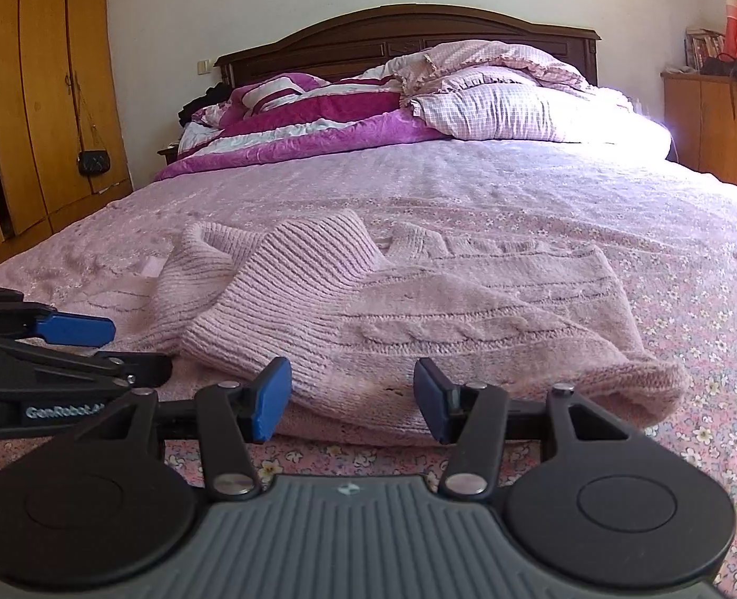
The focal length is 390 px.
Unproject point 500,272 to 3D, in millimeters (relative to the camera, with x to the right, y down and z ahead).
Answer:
(101, -20, 290)

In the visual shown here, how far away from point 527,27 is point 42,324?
2307 mm

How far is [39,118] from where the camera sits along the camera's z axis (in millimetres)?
1515

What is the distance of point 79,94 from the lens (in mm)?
1787

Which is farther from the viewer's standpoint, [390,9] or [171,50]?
[171,50]

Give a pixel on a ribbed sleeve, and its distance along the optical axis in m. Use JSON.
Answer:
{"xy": [289, 282], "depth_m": 0.234}

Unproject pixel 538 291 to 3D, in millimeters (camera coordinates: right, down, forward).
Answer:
(118, -4, 257)

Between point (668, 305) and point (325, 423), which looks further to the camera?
point (668, 305)

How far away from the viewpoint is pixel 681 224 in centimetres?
39.2

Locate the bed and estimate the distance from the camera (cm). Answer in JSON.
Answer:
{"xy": [510, 193], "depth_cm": 55.6}

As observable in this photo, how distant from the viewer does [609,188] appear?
0.570m

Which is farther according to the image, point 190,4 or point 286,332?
point 190,4

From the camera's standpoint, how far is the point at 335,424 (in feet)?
0.565

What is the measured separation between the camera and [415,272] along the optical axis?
258mm

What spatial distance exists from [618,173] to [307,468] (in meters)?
0.833

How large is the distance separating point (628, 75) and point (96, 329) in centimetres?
256.7

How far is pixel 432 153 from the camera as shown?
3.142 feet

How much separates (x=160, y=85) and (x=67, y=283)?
7.867ft

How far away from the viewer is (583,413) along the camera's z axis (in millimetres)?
80
